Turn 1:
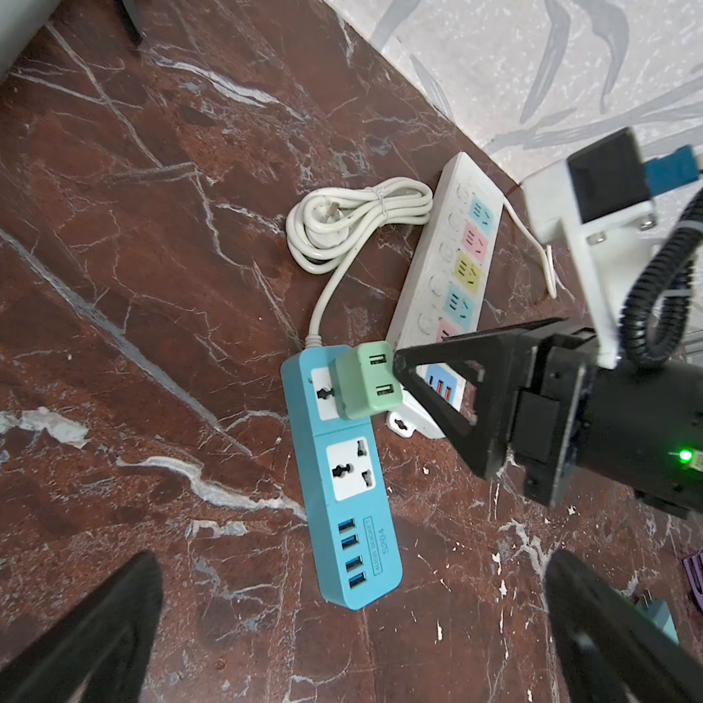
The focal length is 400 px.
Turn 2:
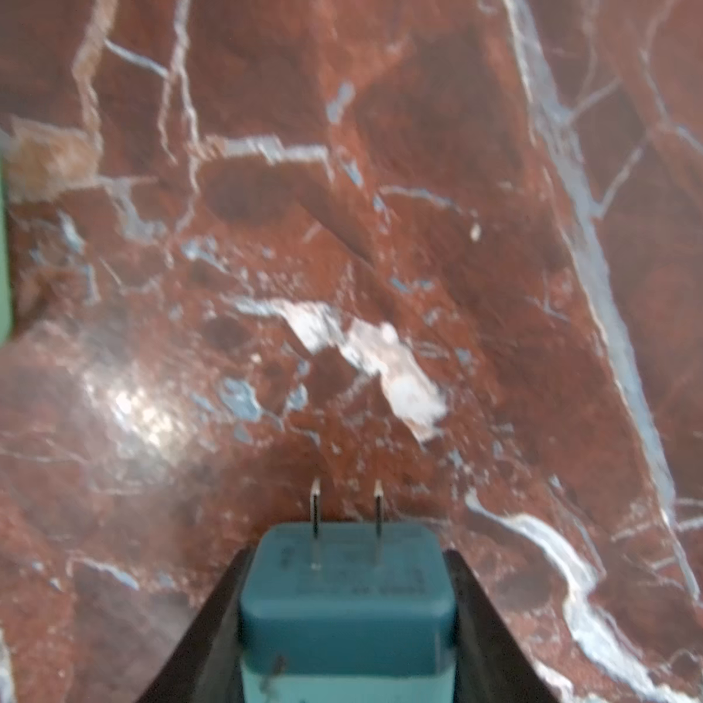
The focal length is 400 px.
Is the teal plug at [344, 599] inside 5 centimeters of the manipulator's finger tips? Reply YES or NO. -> YES
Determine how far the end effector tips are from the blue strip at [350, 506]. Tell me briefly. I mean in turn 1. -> Approximately 17.4 centimeters.
